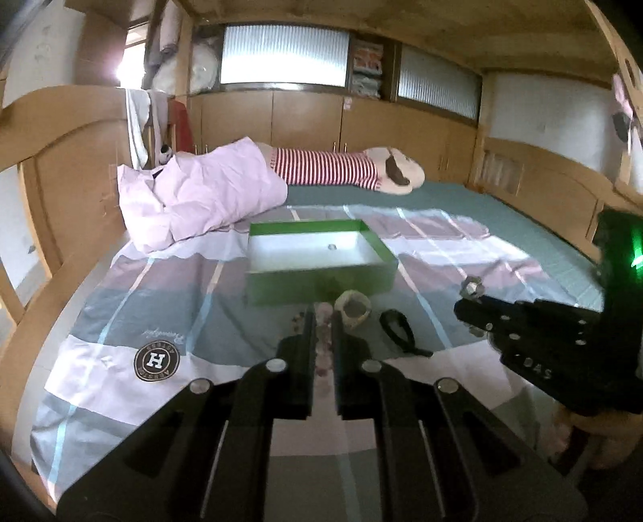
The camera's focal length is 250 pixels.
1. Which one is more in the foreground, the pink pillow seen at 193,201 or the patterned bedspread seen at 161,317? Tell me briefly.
The patterned bedspread is closer.
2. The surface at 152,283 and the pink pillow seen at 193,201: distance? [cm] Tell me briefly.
Looks like 27.1 cm.
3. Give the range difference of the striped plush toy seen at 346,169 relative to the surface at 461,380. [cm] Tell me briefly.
82.3 cm.
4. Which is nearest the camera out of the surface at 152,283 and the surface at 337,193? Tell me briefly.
The surface at 152,283 is in front.
